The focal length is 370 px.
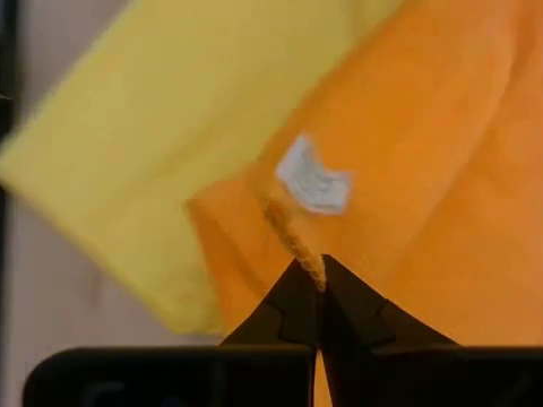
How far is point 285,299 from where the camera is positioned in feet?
0.246

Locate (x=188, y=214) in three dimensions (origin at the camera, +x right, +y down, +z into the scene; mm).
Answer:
(-45, 6, 203)

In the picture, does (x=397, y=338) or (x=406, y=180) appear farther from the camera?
(x=406, y=180)

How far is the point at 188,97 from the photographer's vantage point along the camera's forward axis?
22.2cm

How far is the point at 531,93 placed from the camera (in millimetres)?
199

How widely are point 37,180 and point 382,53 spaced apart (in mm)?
215

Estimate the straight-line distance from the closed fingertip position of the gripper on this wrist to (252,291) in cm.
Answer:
8.2

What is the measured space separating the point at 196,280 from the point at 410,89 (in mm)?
155

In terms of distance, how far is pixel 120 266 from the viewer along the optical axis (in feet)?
0.663

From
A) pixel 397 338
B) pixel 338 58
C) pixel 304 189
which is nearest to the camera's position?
pixel 397 338

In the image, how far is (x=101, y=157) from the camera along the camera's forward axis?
22.0 centimetres

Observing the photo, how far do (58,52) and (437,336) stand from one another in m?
0.280

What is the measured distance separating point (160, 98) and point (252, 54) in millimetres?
62

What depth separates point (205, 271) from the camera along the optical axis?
193 millimetres

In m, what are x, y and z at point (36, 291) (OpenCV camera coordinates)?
(-0.131, 0.049, 0.210)

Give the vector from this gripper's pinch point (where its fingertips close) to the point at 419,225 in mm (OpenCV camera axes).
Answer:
(62, -8, 80)

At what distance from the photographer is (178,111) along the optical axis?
0.723 feet

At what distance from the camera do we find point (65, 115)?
0.759 feet

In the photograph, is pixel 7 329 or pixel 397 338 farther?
pixel 7 329

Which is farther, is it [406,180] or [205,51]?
[205,51]

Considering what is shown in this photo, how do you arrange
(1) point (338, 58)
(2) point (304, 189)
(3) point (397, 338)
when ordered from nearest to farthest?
(3) point (397, 338)
(2) point (304, 189)
(1) point (338, 58)

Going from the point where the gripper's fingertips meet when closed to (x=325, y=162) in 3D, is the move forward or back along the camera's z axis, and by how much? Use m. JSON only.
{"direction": "forward", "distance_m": 0.085}

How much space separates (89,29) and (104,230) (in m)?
0.139

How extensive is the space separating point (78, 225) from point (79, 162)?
1.51 inches

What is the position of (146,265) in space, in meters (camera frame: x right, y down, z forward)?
(-0.067, 0.033, 0.199)

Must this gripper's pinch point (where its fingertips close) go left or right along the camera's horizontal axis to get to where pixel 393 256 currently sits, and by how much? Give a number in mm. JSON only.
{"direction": "right", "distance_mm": 47}

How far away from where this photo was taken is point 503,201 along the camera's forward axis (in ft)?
0.615
